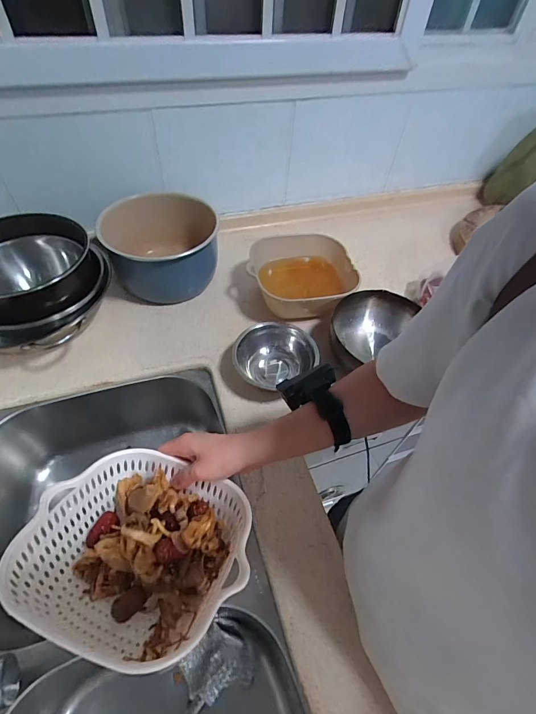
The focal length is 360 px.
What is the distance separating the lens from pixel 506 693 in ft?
0.642

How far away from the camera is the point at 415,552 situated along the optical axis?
247 mm

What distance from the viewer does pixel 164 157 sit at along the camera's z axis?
80.7 cm

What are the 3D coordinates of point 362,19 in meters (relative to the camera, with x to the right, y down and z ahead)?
(0.208, -0.745, 0.801)

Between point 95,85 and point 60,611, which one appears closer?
point 60,611

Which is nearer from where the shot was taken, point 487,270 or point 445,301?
point 487,270

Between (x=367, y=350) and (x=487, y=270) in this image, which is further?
(x=367, y=350)

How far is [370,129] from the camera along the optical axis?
99.4 cm

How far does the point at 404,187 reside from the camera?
1.141m

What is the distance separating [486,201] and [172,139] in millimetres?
981

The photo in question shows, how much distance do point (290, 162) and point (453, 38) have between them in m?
0.517

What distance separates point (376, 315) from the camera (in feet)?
2.417

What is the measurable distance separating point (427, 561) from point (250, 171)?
92.7 centimetres

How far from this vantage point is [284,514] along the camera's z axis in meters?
0.516

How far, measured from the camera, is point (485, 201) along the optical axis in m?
1.162

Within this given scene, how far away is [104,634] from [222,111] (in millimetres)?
911

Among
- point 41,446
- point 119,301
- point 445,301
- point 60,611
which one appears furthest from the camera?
point 119,301

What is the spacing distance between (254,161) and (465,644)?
0.975 m

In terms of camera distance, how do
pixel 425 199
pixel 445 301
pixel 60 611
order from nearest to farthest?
1. pixel 445 301
2. pixel 60 611
3. pixel 425 199

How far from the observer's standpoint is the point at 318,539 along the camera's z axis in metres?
0.501

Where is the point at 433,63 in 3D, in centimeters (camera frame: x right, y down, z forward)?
(42.5, -75.3, 93.3)

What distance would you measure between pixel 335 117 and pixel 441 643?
3.529ft

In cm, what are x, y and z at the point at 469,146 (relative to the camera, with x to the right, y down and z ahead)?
(62.8, -65.6, 113.1)
